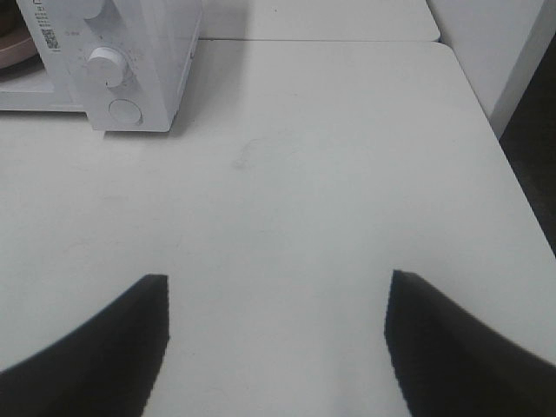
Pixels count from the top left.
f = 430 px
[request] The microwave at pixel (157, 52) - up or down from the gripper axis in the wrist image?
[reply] Up.
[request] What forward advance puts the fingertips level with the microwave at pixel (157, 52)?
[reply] 39.0 cm.
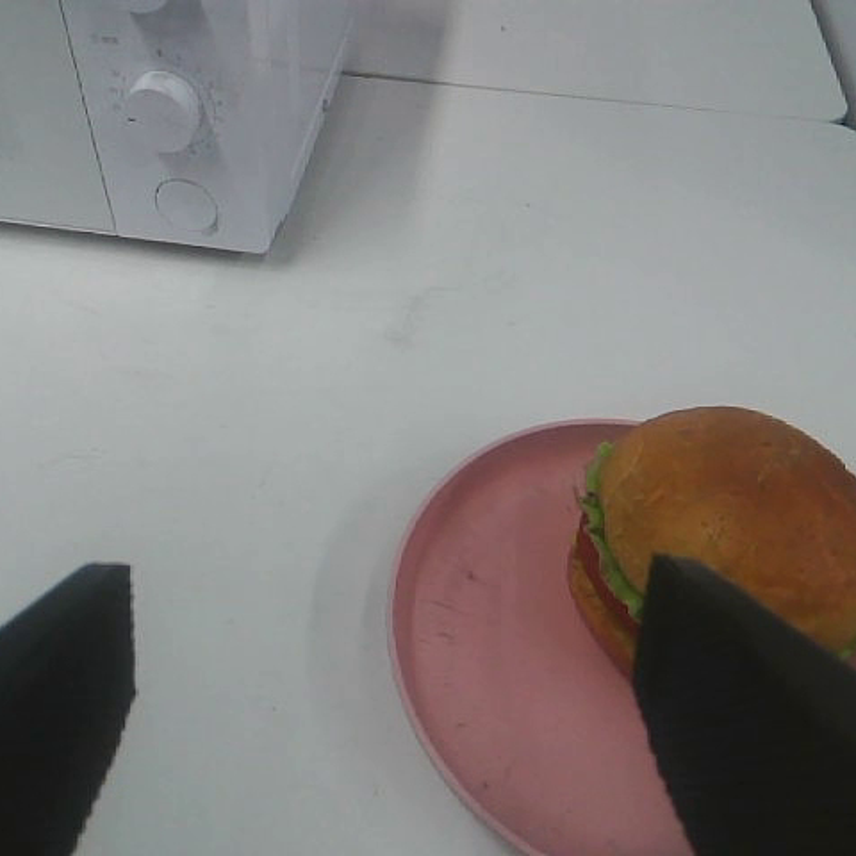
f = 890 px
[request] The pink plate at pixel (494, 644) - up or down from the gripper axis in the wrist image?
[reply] Down.
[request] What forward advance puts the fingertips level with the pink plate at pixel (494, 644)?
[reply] 21.7 cm.
